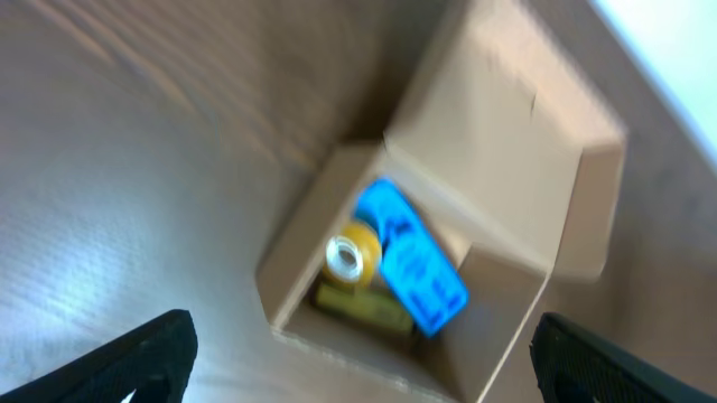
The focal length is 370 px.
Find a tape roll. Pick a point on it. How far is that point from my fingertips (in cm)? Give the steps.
Where the fingertips would meet: pixel (357, 330), depth ≈ 9.5 cm
Tape roll: pixel (354, 245), depth ≈ 29.5 cm
Forward = object depth - fingertip depth = 29.5 - 9.5 = 20.0 cm
Right of the fingertips ≈ -0.4 cm
Down from the fingertips ≈ 0.1 cm
Straight-line distance = √(forward² + right² + down²) = √(20.0² + (-0.4)² + 0.1²) = 20.0 cm
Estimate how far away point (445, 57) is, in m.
0.27
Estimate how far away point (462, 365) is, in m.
0.32
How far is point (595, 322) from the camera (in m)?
0.50
